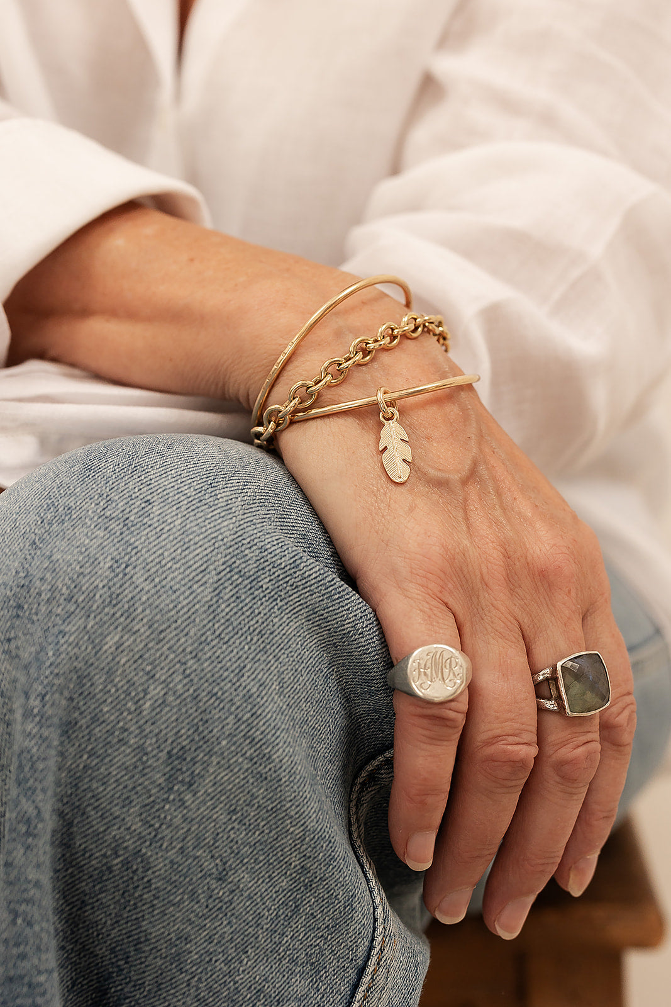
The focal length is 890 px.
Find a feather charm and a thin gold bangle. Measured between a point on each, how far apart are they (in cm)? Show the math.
Feather charm: pixel (394, 446), depth ~ 25.0 cm
Thin gold bangle: pixel (385, 397), depth ~ 25.4 cm
Gap in the image plane ~ 1.4 cm
Depth gap = 25.4 - 25.0 = 0.4 cm
Total distance = sqrt(gap in the image plane**2 + depth gap**2) = sqrt(1.4**2 + 0.4**2) = 1.5 cm
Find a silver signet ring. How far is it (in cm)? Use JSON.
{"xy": [432, 673], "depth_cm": 22.2}
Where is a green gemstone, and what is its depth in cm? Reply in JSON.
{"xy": [585, 683], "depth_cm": 24.1}
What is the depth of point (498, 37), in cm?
36.2
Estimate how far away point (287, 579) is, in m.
0.215
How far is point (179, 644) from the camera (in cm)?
19.9
